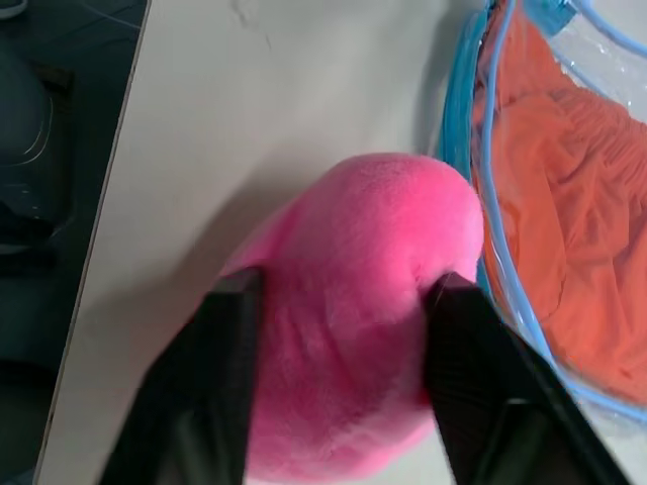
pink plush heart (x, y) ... (354, 314)
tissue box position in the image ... no tissue box in this image
